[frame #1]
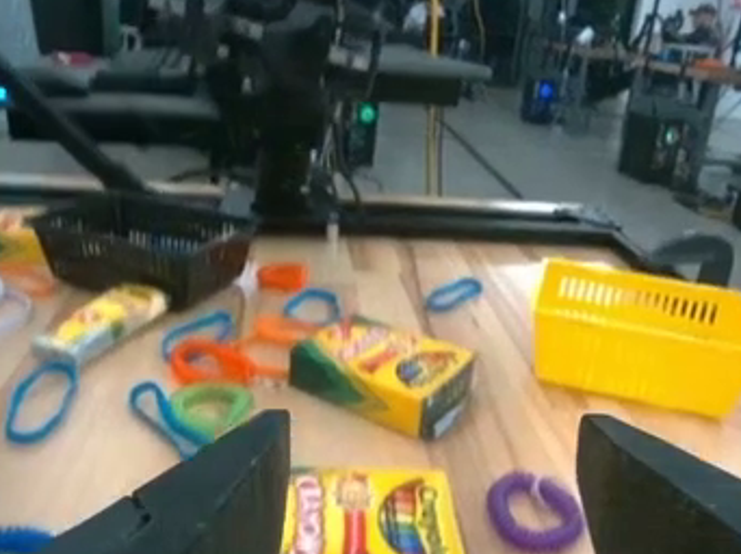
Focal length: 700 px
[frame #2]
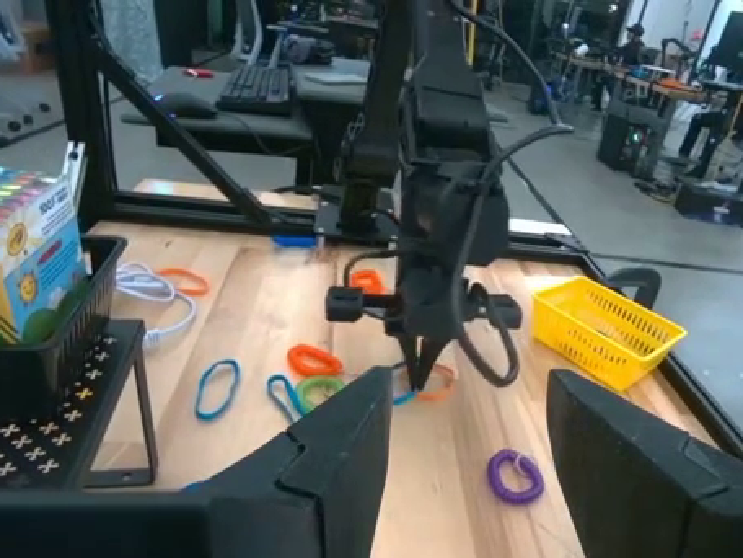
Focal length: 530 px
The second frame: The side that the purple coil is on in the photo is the right.
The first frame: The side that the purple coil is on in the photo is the right.
